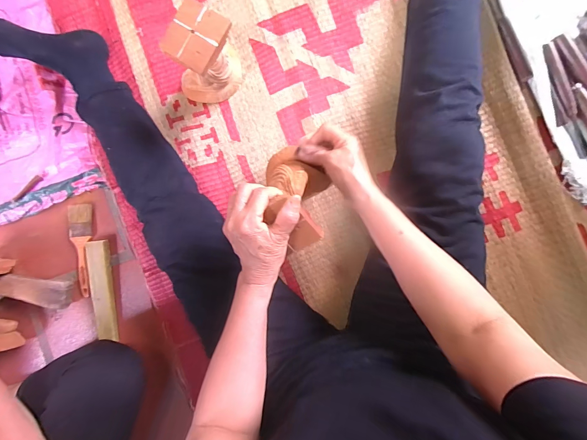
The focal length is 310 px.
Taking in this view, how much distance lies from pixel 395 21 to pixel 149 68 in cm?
44.4

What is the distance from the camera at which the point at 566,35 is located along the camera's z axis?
1.701ft

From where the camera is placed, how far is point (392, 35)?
1.785 ft

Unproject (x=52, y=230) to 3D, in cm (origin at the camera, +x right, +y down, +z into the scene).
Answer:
(-48.8, 2.2, 59.4)

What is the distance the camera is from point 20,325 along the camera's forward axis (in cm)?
56.5

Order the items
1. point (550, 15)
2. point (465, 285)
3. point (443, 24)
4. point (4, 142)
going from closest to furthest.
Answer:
point (465, 285), point (443, 24), point (550, 15), point (4, 142)

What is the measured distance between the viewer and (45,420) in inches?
17.43

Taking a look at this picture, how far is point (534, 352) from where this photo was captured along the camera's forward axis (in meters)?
0.300

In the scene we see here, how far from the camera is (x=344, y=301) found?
0.566 m

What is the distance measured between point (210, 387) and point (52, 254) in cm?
48.9

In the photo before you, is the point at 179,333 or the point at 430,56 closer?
the point at 430,56

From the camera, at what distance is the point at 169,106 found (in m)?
0.556

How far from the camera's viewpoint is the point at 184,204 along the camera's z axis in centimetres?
47.1

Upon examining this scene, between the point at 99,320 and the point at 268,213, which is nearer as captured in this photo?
the point at 268,213

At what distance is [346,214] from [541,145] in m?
0.319

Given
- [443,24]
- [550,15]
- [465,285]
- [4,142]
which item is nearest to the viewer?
[465,285]

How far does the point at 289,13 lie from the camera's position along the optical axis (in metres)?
0.550

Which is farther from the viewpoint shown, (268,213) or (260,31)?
(260,31)

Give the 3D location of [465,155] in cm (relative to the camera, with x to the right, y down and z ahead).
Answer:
(23.5, -8.9, 44.8)

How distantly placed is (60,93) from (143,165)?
0.878ft

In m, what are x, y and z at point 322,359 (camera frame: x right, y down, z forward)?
(0.037, 0.184, 0.416)

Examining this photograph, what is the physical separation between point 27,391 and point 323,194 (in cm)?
59.9

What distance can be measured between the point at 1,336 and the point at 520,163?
3.143 feet
